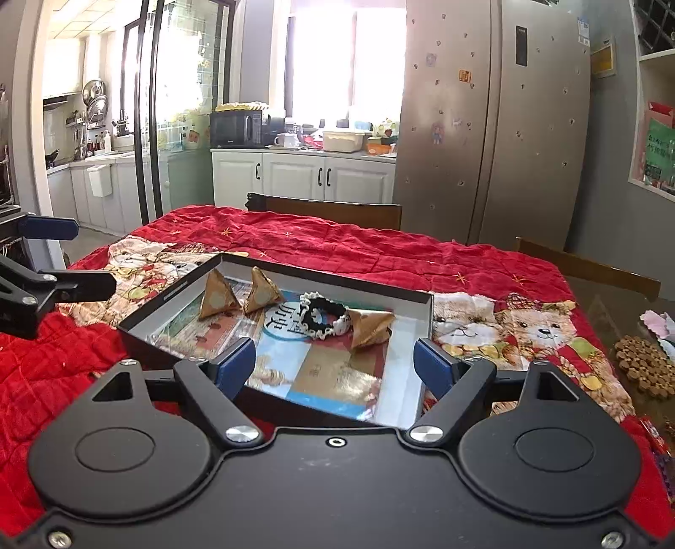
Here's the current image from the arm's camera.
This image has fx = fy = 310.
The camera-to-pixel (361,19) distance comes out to 1.8 m.
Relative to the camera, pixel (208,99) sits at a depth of 2.1 m.
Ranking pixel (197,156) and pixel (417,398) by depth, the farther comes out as pixel (197,156).
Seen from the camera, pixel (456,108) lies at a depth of 1.2 m.
